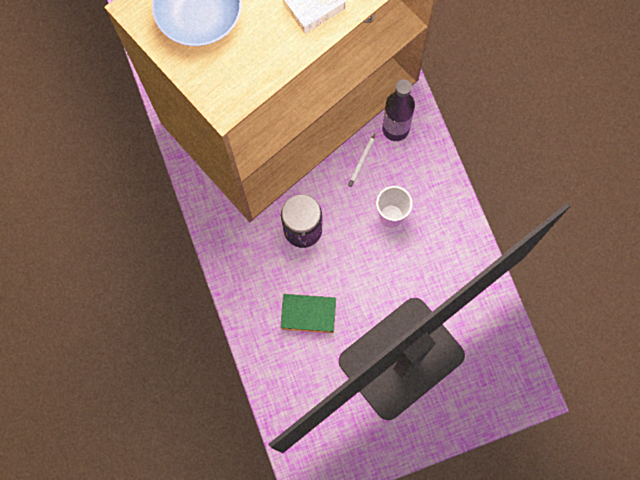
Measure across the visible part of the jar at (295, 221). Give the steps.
Actual size ~ 7.9 cm
Endpoints: (281, 221), (321, 221)
Apparent size = 321 - 281 = 40 px
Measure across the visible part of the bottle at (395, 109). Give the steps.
Actual size ~ 5.6 cm
Endpoints: (385, 107), (413, 113)
Apparent size = sqrt((413 - 385)**2 + (113 - 107)**2) = 29 px
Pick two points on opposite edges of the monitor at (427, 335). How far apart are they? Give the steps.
Actual size ~ 16.7 cm
Endpoints: (401, 304), (454, 368)
Apparent size = sqrt((454 - 401)**2 + (368 - 304)**2) = 83 px
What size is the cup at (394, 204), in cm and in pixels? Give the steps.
Actual size ~ 8.1 cm
Endpoints: (394, 186), (394, 226)
Apparent size = 226 - 186 = 40 px
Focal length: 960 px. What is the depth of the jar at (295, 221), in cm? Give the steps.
Distance from the camera = focal length * actual size / apparent size = 960 * 7.9 / 40 = 189.6 cm
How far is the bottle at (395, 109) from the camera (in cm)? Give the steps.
Distance from the camera = focal length * actual size / apparent size = 960 * 5.6 / 29 = 185.4 cm
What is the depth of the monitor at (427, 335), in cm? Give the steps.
Distance from the camera = focal length * actual size / apparent size = 960 * 16.7 / 83 = 193.2 cm
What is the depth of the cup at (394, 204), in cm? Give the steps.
Distance from the camera = focal length * actual size / apparent size = 960 * 8.1 / 40 = 194.4 cm
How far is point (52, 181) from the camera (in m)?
2.938
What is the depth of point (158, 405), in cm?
277.4
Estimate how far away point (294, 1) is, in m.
1.540
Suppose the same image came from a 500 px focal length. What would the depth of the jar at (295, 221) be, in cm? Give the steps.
Distance from the camera = focal length * actual size / apparent size = 500 * 7.9 / 40 = 98.8 cm
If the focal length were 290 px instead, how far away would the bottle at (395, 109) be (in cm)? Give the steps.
Distance from the camera = focal length * actual size / apparent size = 290 * 5.6 / 29 = 56.0 cm
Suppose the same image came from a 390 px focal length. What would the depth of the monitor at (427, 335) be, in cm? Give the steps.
Distance from the camera = focal length * actual size / apparent size = 390 * 16.7 / 83 = 78.5 cm
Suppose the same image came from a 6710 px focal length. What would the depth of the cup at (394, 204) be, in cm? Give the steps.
Distance from the camera = focal length * actual size / apparent size = 6710 * 8.1 / 40 = 1358.8 cm
